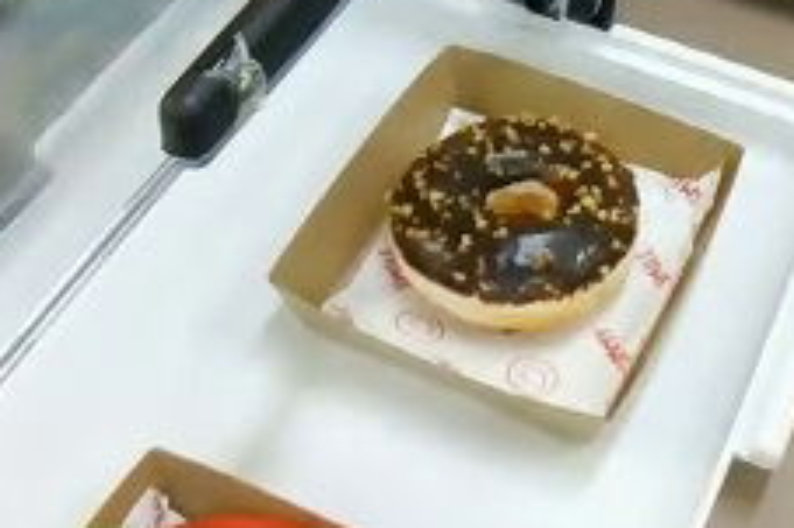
Operator: What is the distance between the white paper liner @ [571, 368] and the crumb-topped chocolate donut @ [519, 211], measured point to point? Answer in a sentence.
Robot: Taking depth into account, the white paper liner @ [571, 368] and the crumb-topped chocolate donut @ [519, 211] are 2.4 in apart.
Operator: Ignore everything else; how wide is the crumb-topped chocolate donut @ [519, 211]? Answer in a sentence.
Robot: In reality, the crumb-topped chocolate donut @ [519, 211] is 3.6 in wide.
